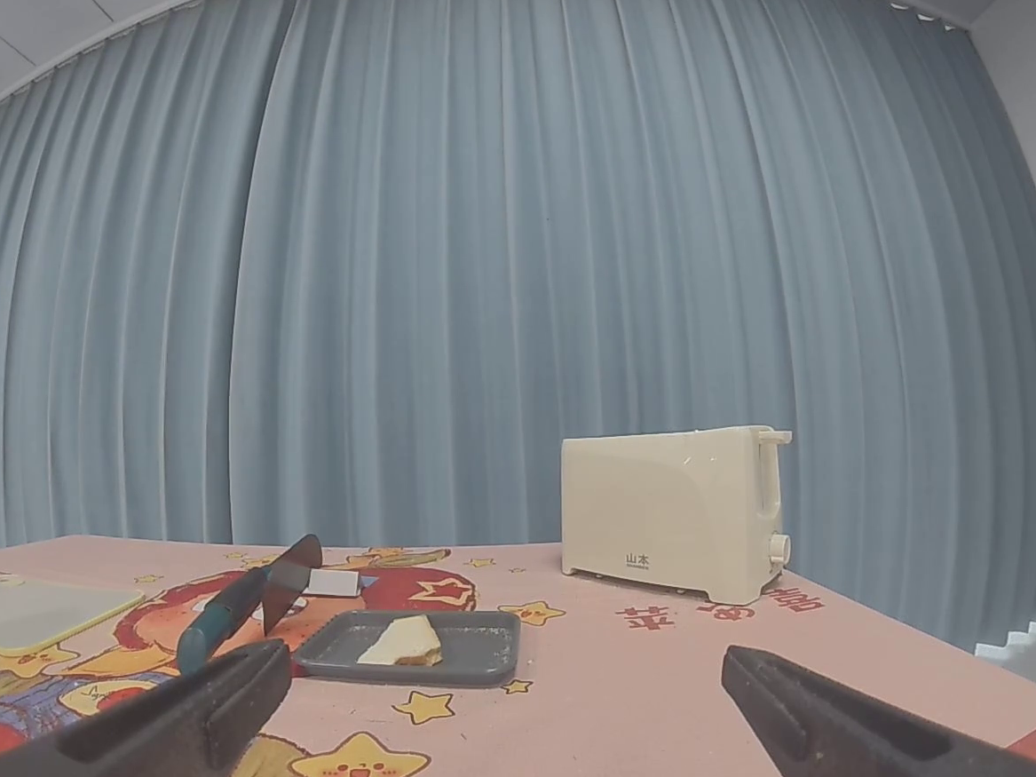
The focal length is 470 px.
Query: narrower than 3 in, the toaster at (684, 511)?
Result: Nope
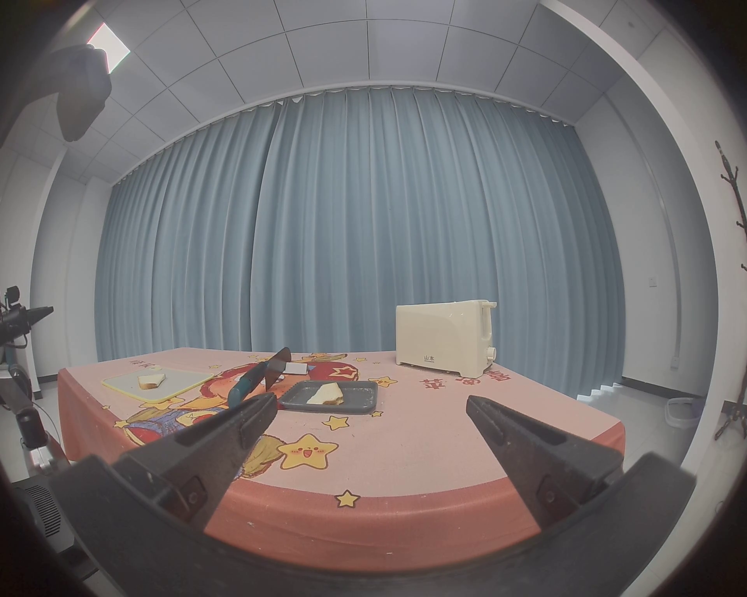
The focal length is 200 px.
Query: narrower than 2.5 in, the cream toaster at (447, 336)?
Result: Nope
